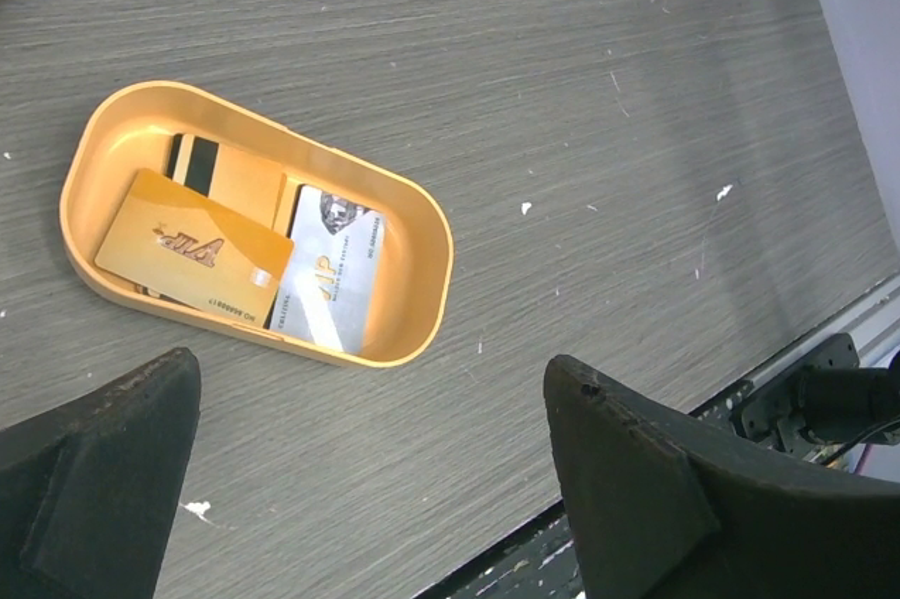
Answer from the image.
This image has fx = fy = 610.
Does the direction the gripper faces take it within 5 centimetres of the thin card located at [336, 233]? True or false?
false
